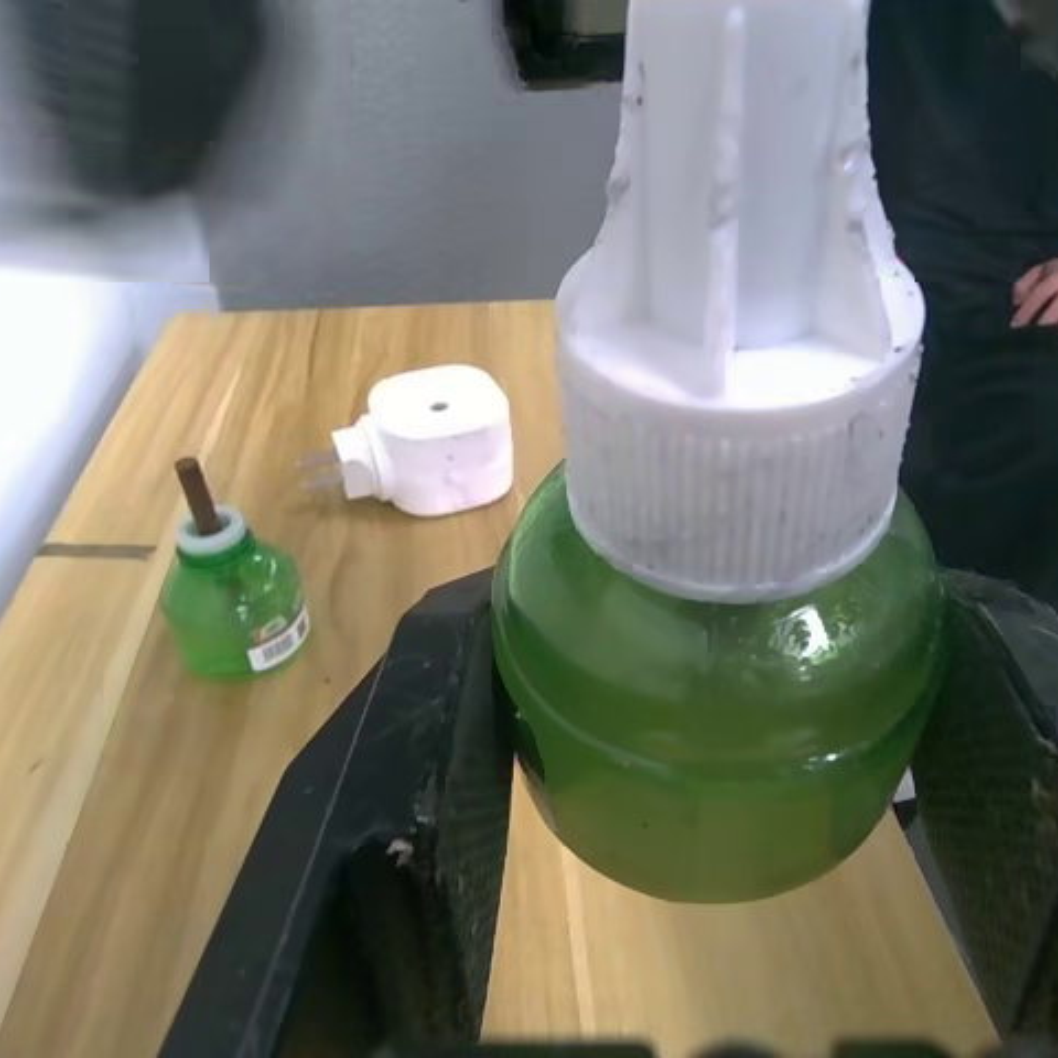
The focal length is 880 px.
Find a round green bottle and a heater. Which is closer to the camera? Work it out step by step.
Round green bottle: pixel (717, 726), depth ≈ 6.6 cm
Heater: pixel (428, 439), depth ≈ 35.4 cm
Depths: 6.6 < 35.4
Closer: round green bottle
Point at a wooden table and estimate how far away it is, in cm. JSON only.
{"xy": [82, 726], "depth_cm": 29.0}
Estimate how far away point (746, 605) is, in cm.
6.3
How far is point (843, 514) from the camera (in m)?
0.060
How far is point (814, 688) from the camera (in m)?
0.066
